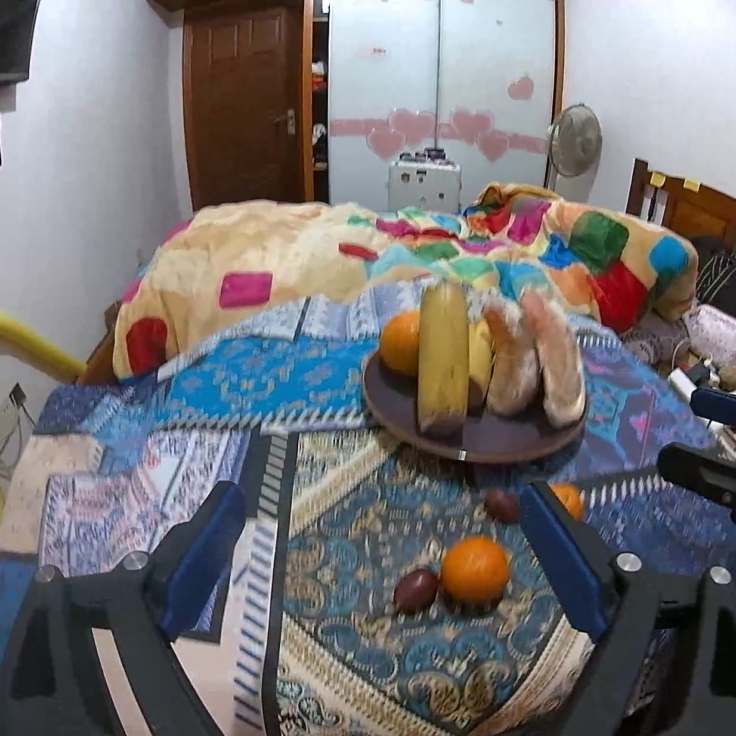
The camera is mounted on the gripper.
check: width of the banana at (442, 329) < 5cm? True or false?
true
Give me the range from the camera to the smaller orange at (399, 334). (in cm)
29.9
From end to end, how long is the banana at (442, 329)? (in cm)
11.4
